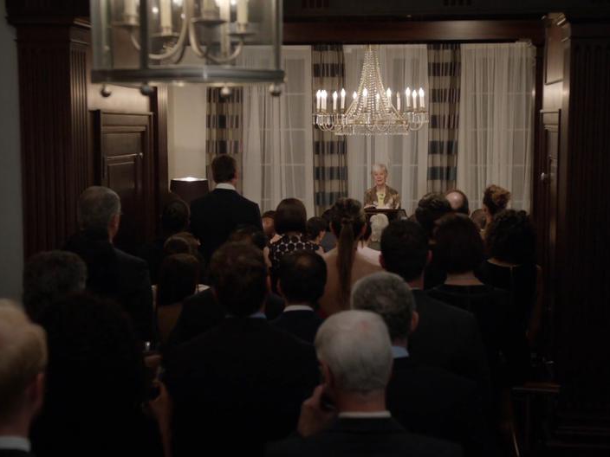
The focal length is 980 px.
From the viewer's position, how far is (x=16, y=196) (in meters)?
5.26

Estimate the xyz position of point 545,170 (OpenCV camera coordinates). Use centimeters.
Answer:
(149, -36, 606)

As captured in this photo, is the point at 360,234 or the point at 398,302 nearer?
the point at 398,302

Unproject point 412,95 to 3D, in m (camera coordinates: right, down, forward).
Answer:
(1.10, -1.36, 10.03)

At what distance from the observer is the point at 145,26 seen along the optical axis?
2599 mm

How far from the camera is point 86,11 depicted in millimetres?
5062

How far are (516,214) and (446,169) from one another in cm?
640

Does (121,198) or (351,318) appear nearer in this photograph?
(351,318)

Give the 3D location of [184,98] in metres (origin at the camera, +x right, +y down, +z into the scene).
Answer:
(-1.35, -1.46, 11.01)

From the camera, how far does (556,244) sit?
16.6ft

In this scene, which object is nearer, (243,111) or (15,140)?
(15,140)

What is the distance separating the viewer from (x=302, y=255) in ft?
11.2

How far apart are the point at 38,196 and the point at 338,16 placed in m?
1.84

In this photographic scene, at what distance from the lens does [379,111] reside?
30.7 ft

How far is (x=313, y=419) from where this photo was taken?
2465 mm

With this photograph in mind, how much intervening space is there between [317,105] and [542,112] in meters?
3.55

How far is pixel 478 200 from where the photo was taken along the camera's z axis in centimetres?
1093

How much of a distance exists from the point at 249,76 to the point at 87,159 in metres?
2.85

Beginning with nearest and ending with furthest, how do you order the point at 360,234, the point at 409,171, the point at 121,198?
1. the point at 360,234
2. the point at 121,198
3. the point at 409,171

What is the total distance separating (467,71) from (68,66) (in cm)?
642

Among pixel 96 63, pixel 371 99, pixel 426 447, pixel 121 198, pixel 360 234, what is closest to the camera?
pixel 426 447

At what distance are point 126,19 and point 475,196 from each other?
861cm

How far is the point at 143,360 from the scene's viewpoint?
8.37ft
